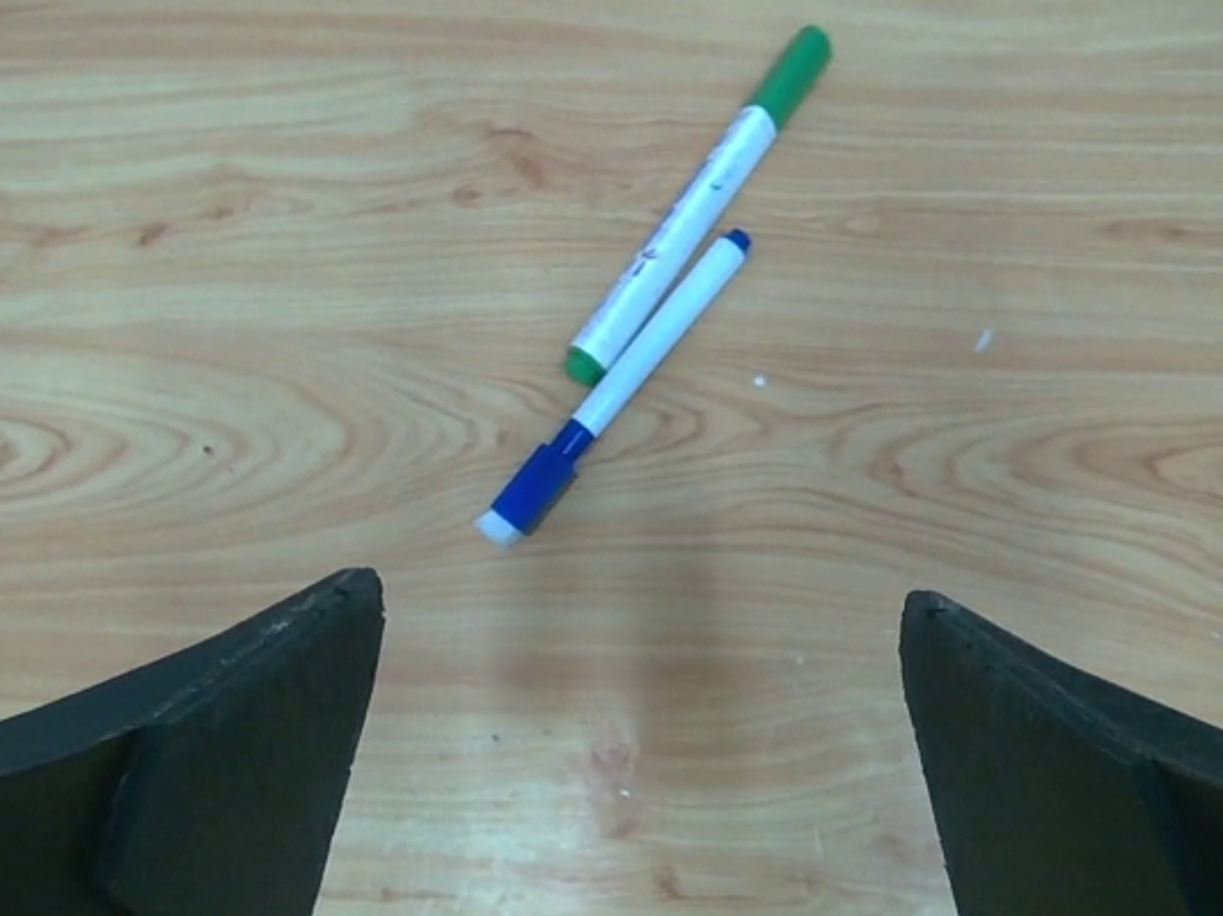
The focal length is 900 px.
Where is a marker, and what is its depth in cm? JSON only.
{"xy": [594, 351], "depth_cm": 24.6}
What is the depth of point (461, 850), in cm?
24.3
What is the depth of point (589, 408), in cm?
24.6
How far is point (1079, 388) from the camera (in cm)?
25.0
